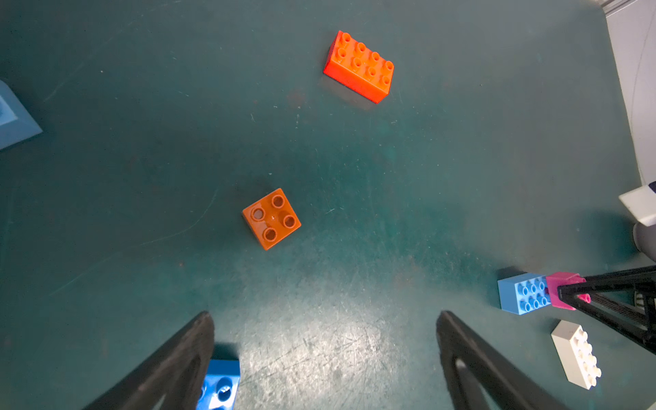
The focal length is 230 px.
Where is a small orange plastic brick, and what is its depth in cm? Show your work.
Location: (356, 66)
Edges: (329, 50), (390, 84)
Span in pixels = sqrt((390 - 329)**2 + (84 - 50)**2) = 70 px
Physical span ~ 6.4 cm
Depth = focal length * physical span / span in pixels = 230 * 6.4 / 70 = 21.0 cm
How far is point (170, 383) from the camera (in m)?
0.071
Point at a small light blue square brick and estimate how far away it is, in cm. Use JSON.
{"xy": [522, 289], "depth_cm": 24.7}
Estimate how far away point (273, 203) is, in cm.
16.7
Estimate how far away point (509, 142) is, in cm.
30.6
